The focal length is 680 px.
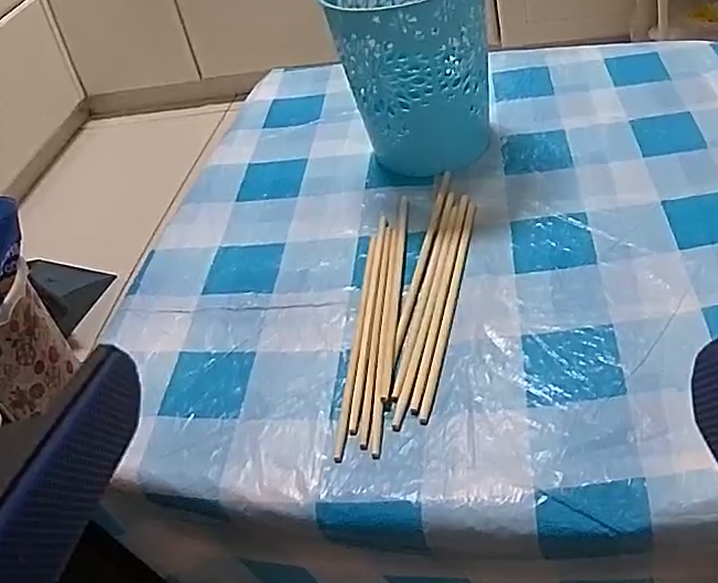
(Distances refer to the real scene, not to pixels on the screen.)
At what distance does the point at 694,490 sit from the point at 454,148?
0.329 metres

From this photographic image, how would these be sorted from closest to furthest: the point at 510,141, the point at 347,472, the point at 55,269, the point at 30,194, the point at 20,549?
1. the point at 20,549
2. the point at 347,472
3. the point at 510,141
4. the point at 55,269
5. the point at 30,194

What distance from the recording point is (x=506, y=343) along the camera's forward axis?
407 millimetres

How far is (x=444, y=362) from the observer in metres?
0.408

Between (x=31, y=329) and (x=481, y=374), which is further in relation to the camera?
(x=31, y=329)

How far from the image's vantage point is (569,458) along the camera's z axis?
13.32 inches

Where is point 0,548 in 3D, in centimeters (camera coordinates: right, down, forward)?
(-4.8, 3.7, 7.9)

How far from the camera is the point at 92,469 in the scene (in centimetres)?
10.8

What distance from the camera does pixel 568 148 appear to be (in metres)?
0.529

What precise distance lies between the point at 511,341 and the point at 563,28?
1160 millimetres

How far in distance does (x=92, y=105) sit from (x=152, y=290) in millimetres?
1450

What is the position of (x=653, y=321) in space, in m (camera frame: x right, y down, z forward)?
(0.177, 0.023, 0.387)

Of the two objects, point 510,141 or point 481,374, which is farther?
point 510,141

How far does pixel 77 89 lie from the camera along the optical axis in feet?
5.519

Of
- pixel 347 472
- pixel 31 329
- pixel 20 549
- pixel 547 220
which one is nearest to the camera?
pixel 20 549

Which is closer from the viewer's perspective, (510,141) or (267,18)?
(510,141)

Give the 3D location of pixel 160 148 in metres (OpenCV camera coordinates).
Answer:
(-0.483, -0.331, 1.570)

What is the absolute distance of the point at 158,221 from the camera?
1.358 m

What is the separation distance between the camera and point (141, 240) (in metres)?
1.327

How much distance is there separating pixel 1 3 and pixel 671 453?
64.51 inches

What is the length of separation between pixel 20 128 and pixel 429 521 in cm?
150.6

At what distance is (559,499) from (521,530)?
0.024 m

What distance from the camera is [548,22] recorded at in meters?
1.339
